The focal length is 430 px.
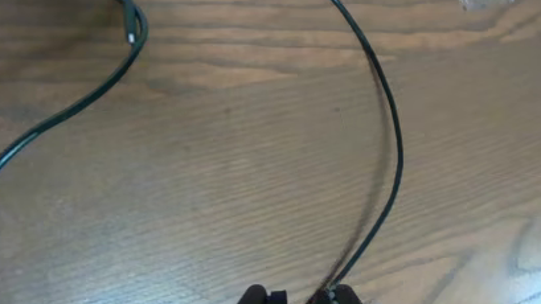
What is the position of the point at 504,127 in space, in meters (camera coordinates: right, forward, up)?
(0.231, 0.407, 0.024)

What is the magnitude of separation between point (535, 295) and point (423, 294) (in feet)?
0.452

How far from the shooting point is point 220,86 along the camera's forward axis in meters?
0.303

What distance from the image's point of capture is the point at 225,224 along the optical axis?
0.290 m

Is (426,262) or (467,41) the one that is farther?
(467,41)

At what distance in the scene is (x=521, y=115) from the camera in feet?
1.374

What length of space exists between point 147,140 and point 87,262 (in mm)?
80

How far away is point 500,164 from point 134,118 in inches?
13.03

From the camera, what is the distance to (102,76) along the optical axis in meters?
0.275

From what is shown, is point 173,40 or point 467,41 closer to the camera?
point 173,40

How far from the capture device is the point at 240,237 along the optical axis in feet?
0.961

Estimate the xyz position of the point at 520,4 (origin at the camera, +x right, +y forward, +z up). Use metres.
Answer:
(0.269, 0.444, 0.159)

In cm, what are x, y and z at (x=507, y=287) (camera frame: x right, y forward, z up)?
(21.9, 37.9, -12.5)

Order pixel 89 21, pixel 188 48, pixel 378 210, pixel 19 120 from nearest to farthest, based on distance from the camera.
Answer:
1. pixel 19 120
2. pixel 89 21
3. pixel 188 48
4. pixel 378 210

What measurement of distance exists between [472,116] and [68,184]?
13.40 inches

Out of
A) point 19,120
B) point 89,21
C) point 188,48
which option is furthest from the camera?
point 188,48

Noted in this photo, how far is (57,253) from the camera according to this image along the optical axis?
252 mm

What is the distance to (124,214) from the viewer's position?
0.268 metres

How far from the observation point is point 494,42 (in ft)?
1.373

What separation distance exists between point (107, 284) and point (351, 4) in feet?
0.910

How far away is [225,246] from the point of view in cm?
28.8

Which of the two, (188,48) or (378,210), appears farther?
(378,210)

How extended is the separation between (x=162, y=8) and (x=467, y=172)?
290 millimetres
